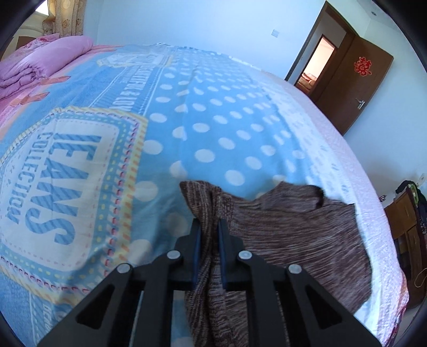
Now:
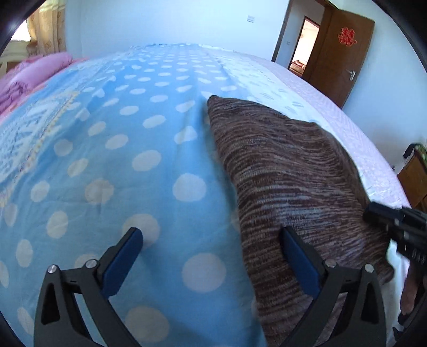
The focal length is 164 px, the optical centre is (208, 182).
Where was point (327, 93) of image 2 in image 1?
[333, 116]
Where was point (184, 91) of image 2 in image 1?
[270, 156]
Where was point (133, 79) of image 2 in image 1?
[209, 116]
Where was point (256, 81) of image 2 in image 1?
[306, 135]
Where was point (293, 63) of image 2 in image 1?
[301, 76]
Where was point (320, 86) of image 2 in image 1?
[327, 109]
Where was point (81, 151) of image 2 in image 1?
hidden
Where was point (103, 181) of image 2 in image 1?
hidden
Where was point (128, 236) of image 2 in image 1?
on the gripper
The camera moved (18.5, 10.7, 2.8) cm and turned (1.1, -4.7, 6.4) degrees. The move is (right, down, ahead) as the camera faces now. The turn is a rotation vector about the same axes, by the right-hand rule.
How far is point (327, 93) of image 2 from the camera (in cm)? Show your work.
In image 1: (333, 116)
Lens distortion: too large to triangulate
Depth by eye ~ 159.8 cm
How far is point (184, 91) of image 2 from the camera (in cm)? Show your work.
In image 1: (270, 156)
Lens distortion: too large to triangulate
Depth by eye ~ 26.4 cm
